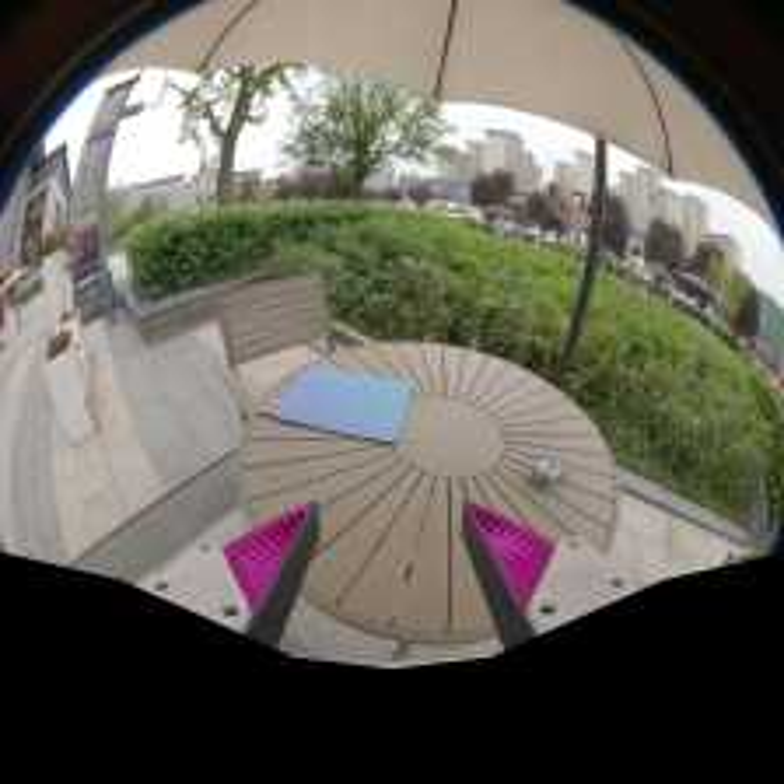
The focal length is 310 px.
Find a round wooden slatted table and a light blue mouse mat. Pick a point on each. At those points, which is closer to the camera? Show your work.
Round wooden slatted table: pixel (414, 491), depth ~ 48.0 cm
Light blue mouse mat: pixel (348, 407), depth ~ 64.2 cm
Depths: 48.0 < 64.2
Answer: round wooden slatted table
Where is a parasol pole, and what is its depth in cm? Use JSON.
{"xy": [593, 246], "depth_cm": 84.1}
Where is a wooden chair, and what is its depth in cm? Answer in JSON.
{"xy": [274, 323], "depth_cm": 113.2}
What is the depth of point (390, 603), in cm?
32.3
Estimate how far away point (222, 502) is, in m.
1.201
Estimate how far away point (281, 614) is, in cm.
8.0
